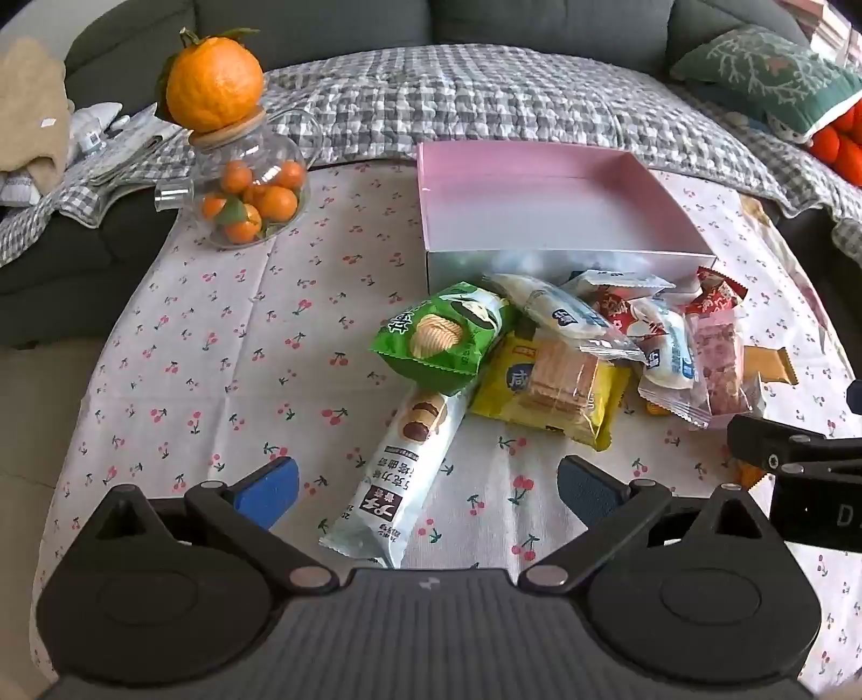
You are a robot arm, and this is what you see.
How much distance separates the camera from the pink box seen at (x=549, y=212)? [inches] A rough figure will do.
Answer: 14 in
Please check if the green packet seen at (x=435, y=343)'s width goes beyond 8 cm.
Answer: no
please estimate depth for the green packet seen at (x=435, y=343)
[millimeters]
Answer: 198 mm
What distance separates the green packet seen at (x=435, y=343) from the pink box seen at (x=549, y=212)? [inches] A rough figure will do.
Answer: 10 in
